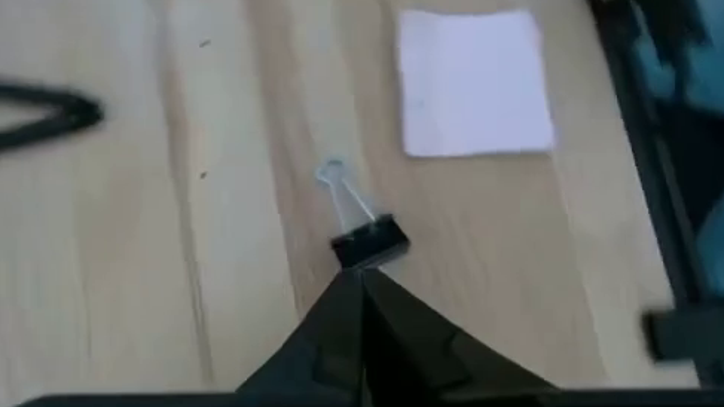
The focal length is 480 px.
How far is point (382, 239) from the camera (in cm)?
22.5
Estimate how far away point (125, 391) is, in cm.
20.9
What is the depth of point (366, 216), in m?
0.228
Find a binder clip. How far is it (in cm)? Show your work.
Location: (370, 242)
Endpoints: (329, 161), (380, 263)
Span in the image = sqrt((380 - 329)**2 + (263 - 161)**2) = 114 px
True span ~ 5.4 cm
Distance from the camera = focal length * true span / span in the image = 480 * 5.4 / 114 = 22.7 cm
